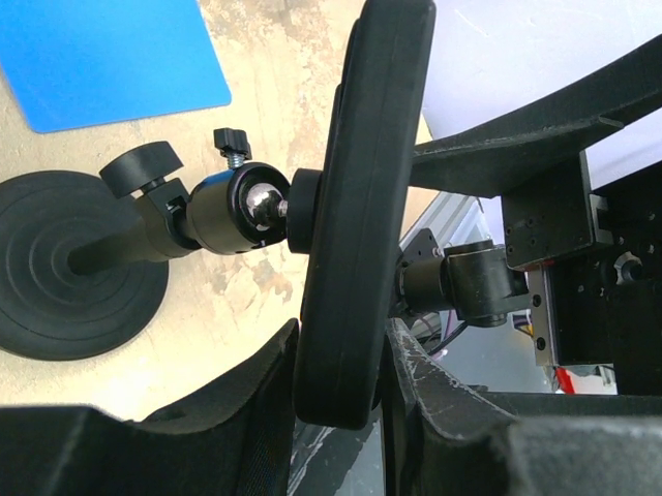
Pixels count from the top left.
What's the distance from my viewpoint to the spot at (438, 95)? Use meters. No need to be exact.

0.70

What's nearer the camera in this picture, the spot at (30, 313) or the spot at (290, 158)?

spot at (30, 313)

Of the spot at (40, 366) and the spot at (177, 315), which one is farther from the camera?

spot at (177, 315)

